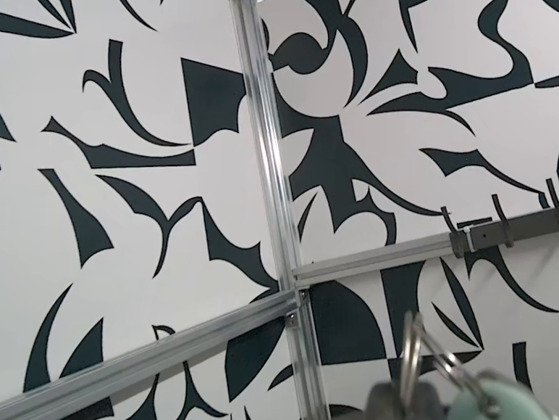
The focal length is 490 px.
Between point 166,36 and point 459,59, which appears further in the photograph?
point 166,36

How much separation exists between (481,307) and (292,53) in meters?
0.525

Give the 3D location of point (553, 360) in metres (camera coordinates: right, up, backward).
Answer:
(0.386, -0.200, -0.646)

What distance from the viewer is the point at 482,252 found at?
2.284 feet

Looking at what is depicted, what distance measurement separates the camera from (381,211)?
0.794m

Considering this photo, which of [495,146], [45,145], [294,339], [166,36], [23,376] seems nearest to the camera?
[23,376]

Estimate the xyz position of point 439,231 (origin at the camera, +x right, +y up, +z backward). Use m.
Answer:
(0.251, -0.032, -0.733)

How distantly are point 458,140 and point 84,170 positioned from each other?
0.503 meters

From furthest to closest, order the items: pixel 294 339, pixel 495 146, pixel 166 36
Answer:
1. pixel 294 339
2. pixel 166 36
3. pixel 495 146

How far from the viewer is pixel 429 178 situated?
2.422 ft

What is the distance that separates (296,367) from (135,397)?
30.1cm

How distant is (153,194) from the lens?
2.373 ft

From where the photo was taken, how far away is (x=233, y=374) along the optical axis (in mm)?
789

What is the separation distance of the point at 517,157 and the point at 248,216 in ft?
1.471

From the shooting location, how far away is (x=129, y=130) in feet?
2.321

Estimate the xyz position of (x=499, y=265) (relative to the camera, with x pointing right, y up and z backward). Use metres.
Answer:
(0.326, -0.078, -0.682)

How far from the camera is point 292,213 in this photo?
904mm

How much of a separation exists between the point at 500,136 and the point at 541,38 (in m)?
0.146

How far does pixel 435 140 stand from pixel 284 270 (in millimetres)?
341

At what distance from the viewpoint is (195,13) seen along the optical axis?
2.744ft

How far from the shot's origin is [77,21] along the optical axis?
67.2 cm

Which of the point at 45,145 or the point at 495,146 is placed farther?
the point at 495,146

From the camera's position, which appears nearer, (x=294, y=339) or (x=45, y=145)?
(x=45, y=145)
